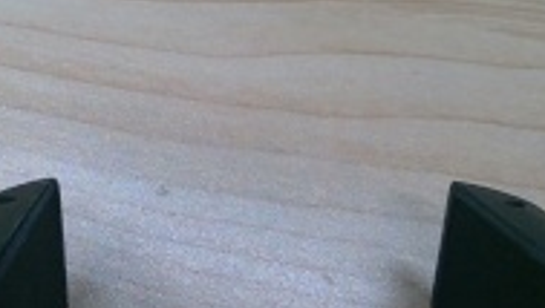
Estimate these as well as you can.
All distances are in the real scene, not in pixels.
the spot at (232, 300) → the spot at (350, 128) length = 4 centimeters.
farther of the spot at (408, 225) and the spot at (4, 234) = The spot at (408, 225).
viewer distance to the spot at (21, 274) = 7 centimeters.
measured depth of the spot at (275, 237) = 11 centimeters.
